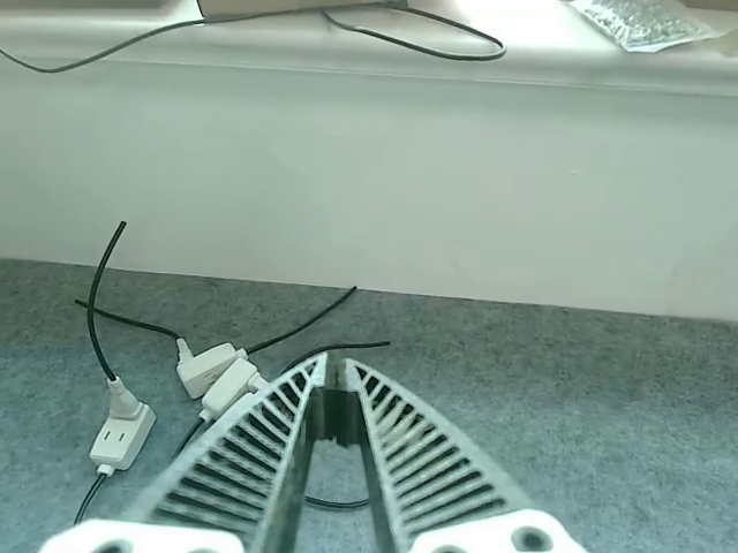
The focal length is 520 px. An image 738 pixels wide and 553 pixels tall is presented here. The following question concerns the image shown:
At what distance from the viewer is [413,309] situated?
20.10 inches

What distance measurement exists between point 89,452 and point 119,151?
24.9cm

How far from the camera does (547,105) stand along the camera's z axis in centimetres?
36.7

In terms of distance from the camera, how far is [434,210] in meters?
0.447

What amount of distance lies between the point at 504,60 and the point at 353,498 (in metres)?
0.322

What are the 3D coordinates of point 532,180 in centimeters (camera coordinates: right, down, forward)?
(11.9, -7.7, 41.3)

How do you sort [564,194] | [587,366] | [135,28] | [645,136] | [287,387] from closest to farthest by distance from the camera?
[287,387]
[135,28]
[645,136]
[564,194]
[587,366]

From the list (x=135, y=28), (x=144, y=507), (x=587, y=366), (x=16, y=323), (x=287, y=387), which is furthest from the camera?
(x=16, y=323)

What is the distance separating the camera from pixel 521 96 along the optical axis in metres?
0.365

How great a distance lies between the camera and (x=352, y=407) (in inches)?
4.51

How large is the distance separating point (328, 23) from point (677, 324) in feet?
1.345

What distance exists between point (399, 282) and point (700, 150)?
0.273 metres

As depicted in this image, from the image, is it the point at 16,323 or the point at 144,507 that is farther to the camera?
the point at 16,323

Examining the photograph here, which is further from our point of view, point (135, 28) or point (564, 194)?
point (564, 194)

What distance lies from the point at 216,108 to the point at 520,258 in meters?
0.287

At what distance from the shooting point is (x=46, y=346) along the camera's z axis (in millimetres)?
487

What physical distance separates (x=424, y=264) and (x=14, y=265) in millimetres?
441

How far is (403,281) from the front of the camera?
1.690 ft

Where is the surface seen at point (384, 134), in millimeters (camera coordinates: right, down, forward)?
(2, -110, 401)

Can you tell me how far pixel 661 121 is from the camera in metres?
0.364

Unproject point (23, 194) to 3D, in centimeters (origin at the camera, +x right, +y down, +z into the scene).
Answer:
(-34.2, -7.9, 49.7)

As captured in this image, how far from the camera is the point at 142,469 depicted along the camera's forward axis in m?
0.406

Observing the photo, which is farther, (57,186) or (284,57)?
(57,186)
